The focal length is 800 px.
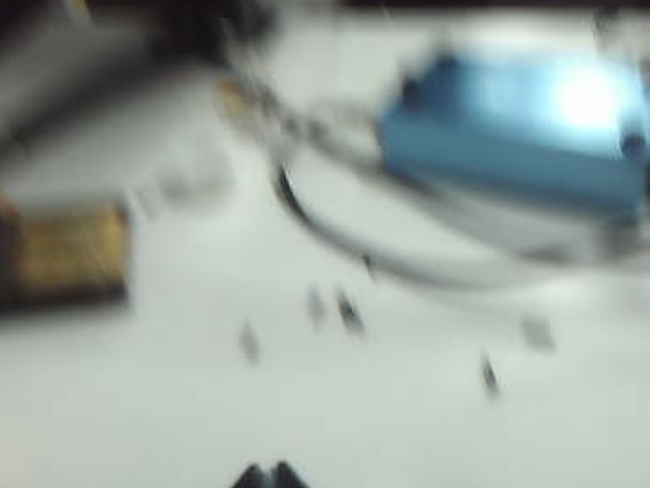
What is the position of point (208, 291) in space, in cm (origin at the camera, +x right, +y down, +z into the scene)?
(-5.7, 2.4, 39.4)

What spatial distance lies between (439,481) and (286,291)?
12.8cm

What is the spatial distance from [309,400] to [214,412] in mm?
41

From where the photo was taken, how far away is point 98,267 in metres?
0.390

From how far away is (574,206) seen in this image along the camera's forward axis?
441mm

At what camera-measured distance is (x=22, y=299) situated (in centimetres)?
37.5

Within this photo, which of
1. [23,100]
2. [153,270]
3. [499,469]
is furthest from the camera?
[23,100]

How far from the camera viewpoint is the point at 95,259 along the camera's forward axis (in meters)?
0.395

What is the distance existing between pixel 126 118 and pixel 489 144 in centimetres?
24.1

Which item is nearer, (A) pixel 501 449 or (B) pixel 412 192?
(A) pixel 501 449

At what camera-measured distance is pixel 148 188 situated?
466mm

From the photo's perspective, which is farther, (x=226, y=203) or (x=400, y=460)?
(x=226, y=203)

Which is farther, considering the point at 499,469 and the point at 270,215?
the point at 270,215

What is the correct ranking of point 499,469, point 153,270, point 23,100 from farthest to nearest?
point 23,100 > point 153,270 > point 499,469

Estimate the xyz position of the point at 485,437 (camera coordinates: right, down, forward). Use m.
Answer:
(0.063, 0.077, 0.320)

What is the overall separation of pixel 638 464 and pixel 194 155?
307mm

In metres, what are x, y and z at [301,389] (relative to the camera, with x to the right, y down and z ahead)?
(-0.010, 0.063, 0.344)

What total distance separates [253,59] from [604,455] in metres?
0.401

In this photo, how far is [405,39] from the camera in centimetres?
63.4

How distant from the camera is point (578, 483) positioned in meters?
0.299

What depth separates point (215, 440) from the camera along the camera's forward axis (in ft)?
1.045

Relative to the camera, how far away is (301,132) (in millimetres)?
512

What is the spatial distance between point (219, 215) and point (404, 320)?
0.125m
